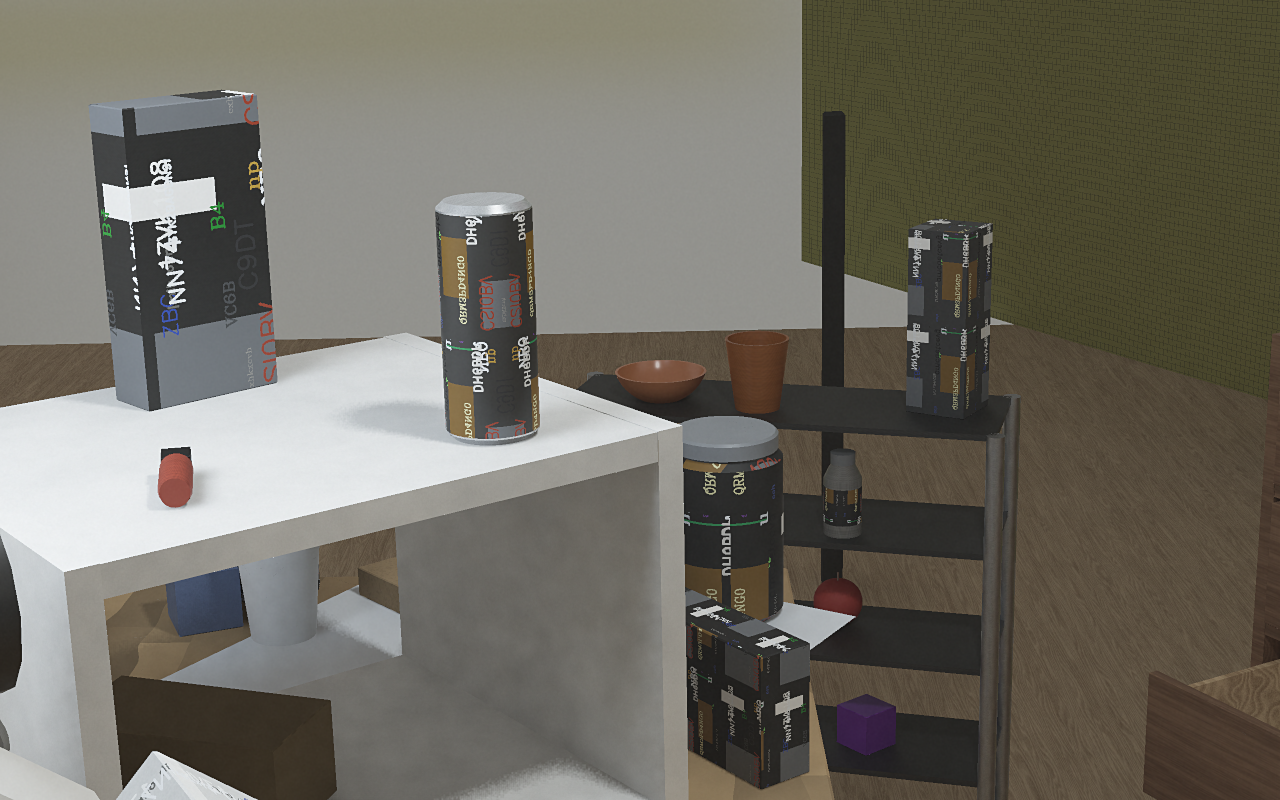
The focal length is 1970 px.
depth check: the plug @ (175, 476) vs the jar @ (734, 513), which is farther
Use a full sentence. Comparing the plug @ (175, 476) with the jar @ (734, 513), the object at greater depth is the jar.
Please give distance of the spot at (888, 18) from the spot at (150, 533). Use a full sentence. Measured point to point, the spot at (888, 18) and the spot at (150, 533) are 18.0 ft apart.
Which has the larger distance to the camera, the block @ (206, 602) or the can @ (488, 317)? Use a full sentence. In this photo, of the block @ (206, 602) and the can @ (488, 317), the more distant one is the block.
